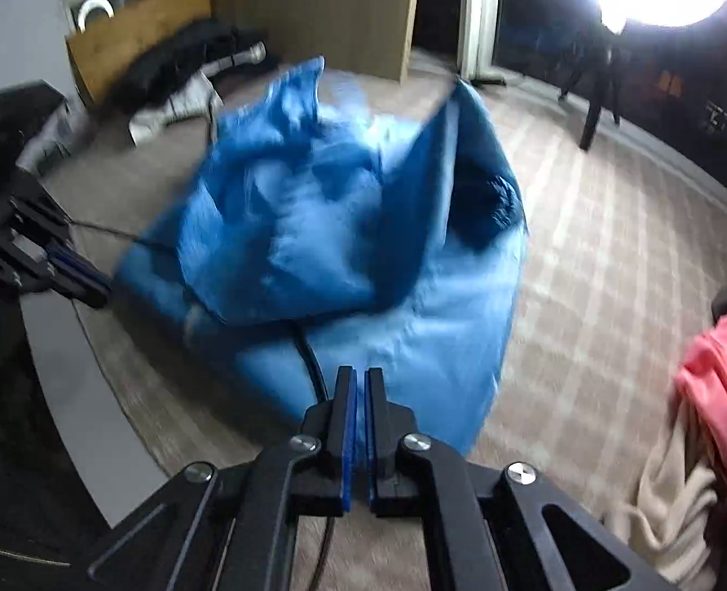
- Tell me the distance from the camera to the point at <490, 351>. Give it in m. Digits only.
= 0.179
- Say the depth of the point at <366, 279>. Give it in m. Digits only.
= 0.198
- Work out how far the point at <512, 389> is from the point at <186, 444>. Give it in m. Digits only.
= 0.206
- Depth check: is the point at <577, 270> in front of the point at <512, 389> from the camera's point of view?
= No
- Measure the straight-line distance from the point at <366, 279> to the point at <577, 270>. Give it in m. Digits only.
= 0.185
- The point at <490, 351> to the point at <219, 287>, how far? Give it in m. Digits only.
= 0.168
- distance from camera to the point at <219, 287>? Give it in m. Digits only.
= 0.202
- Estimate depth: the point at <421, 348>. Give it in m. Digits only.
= 0.181
